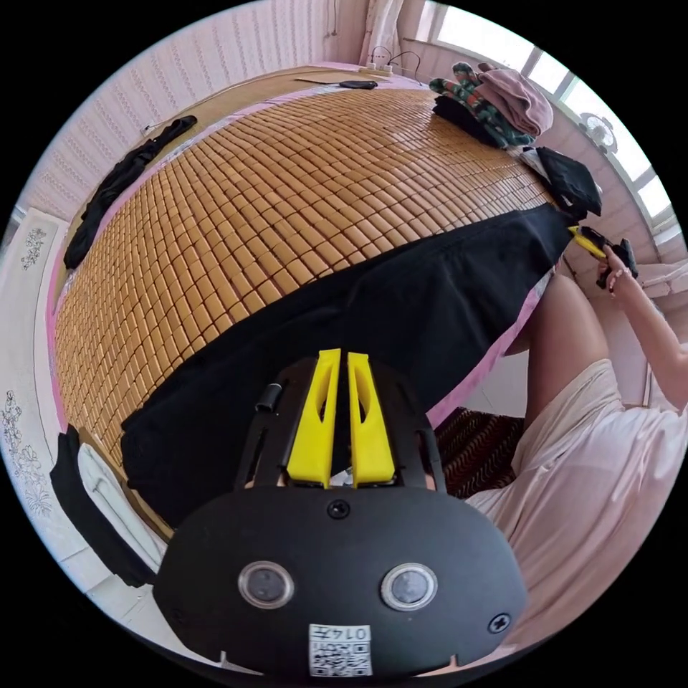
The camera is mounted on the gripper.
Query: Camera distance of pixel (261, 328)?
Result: 226 mm.
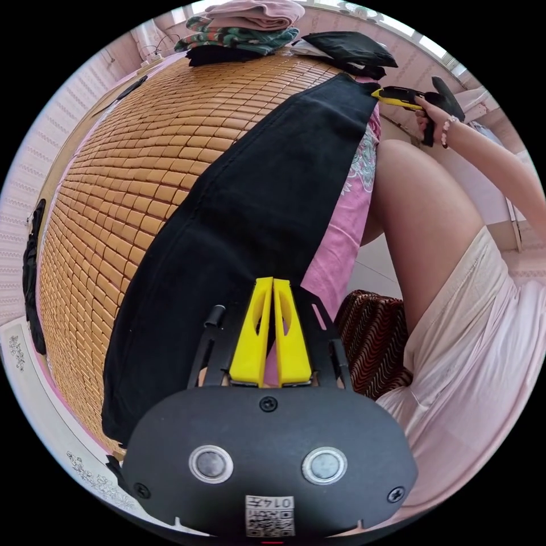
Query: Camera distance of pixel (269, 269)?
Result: 165 mm.
